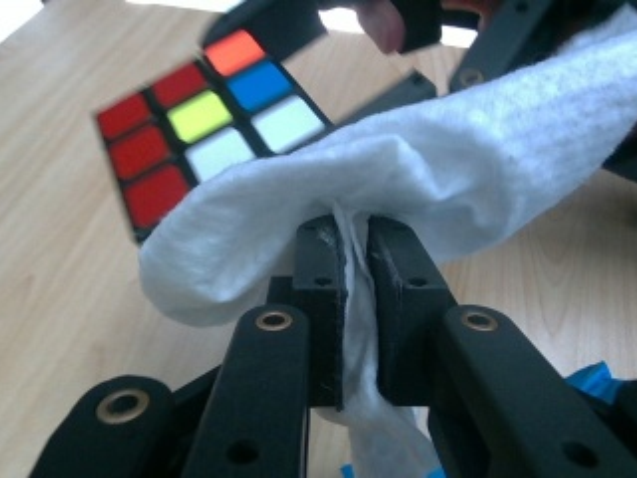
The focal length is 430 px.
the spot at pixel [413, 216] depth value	100 mm
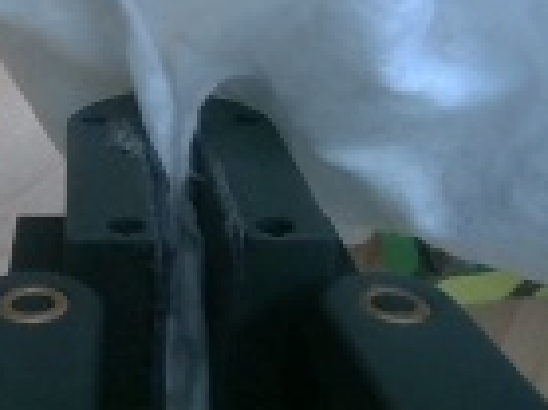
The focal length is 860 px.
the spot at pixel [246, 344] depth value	81 mm
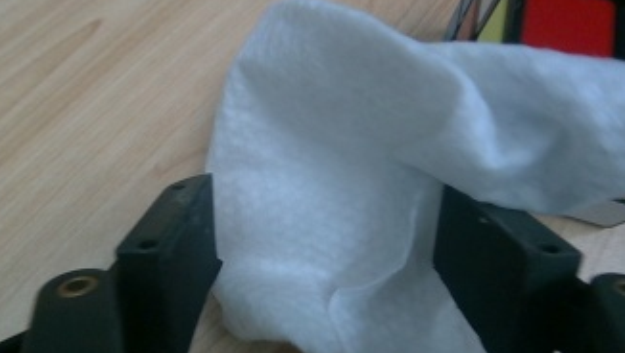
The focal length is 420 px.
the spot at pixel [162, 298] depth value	64 mm
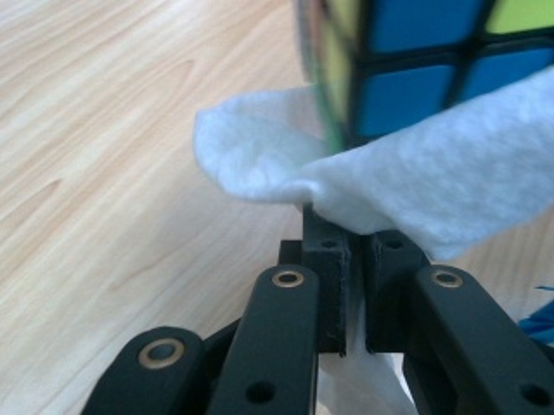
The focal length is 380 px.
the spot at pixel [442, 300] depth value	63 mm
